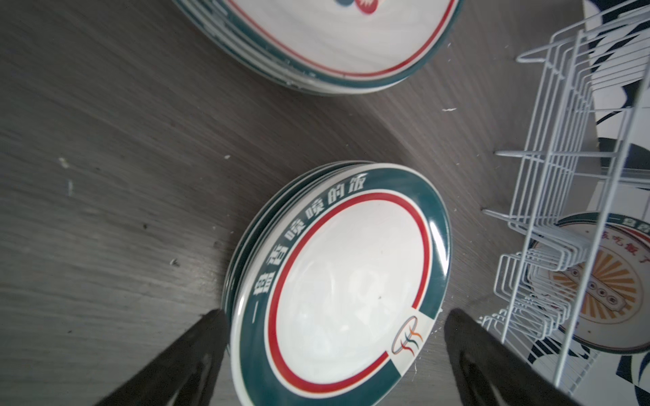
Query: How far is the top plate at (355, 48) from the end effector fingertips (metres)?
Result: 0.126
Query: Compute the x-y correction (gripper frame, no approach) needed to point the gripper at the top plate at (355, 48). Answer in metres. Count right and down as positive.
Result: 0.013, -0.099
